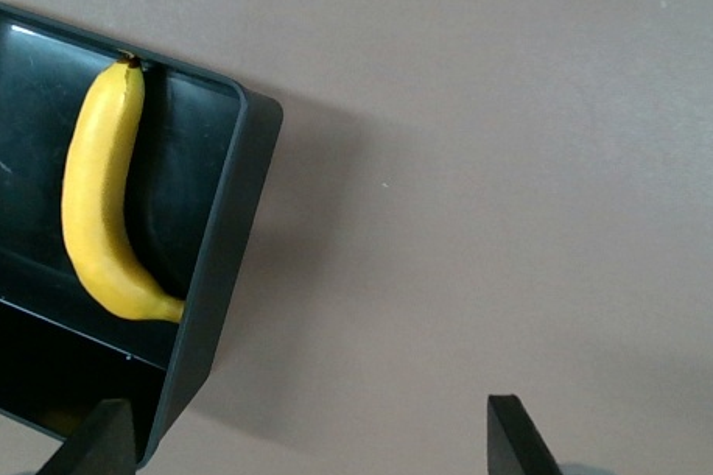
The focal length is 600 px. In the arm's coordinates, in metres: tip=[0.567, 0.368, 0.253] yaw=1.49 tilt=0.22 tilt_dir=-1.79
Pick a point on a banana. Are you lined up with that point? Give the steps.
Banana: at (106, 203)
Going straight down, the gripper lands at: (414, 245)
Gap right in the image ≈ -0.207 m
Gap up in the image ≈ 0.030 m
Image right, in the arm's axes = (cos(yaw), sin(yaw)) = (cos(1.49), sin(1.49)) = (0.081, 0.997)
Image up, in the arm's axes = (-sin(yaw), cos(yaw)) = (-0.997, 0.081)
Move = gap right × image right + gap up × image up = -0.207 × (0.081, 0.997) + 0.030 × (-0.997, 0.081) = (-0.047, -0.204) m
New position = tip + move = (0.567, 0.368) + (-0.047, -0.204) = (0.520, 0.164) m
Length of the move = √((-0.047)² + (-0.204)²) = 0.209 m
Lined up (within 0.02 m)? 0.209 ≥ 0.02, so no
